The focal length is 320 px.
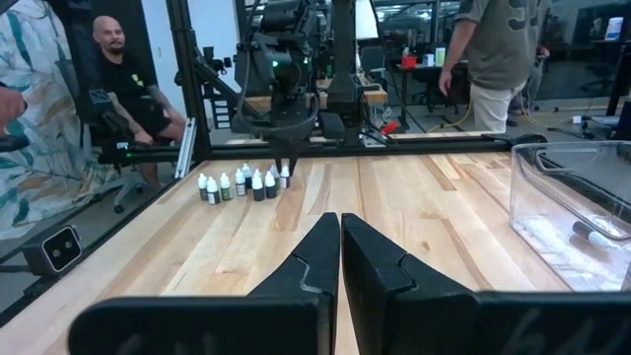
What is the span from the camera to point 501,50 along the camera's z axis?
1570mm

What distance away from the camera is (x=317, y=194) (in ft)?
1.88

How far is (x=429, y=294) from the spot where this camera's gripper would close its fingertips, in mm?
52

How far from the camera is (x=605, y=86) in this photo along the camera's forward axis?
4074 millimetres

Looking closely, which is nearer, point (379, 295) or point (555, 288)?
point (379, 295)

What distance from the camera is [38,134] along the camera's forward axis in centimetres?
248.3

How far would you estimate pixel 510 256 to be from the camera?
1.237 ft

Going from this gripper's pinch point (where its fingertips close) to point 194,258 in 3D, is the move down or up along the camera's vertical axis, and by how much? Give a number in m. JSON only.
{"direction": "down", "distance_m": 0.085}

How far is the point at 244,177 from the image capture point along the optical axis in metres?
0.58

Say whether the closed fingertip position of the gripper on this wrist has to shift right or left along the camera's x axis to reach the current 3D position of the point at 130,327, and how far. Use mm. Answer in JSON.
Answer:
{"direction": "left", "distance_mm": 30}

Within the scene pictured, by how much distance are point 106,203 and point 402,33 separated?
3.84 meters

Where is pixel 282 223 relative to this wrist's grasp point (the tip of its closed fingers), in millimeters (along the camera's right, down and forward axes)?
(-58, 50, 376)

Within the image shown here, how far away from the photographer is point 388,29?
13.561 ft

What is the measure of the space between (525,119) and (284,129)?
15.699ft

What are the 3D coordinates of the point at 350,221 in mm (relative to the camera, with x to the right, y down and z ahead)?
(11, 13, 99)

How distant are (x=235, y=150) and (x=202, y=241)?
0.40 metres

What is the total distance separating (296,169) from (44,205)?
2.84m

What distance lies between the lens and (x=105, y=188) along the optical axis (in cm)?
289.9

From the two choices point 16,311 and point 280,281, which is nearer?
point 280,281

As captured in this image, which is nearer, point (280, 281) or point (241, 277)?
point (280, 281)

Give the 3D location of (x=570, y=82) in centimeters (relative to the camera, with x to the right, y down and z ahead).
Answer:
(337.0, -125.6, 416.8)

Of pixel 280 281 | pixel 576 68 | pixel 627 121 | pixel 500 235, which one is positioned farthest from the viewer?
pixel 576 68

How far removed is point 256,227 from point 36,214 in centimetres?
293.1

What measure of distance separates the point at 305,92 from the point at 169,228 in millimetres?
293

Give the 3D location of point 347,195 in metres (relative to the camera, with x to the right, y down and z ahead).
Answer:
(0.059, 0.031, 0.562)

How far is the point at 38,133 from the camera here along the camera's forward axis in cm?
248.2

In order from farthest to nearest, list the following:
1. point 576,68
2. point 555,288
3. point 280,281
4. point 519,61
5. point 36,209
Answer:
1. point 576,68
2. point 36,209
3. point 519,61
4. point 555,288
5. point 280,281
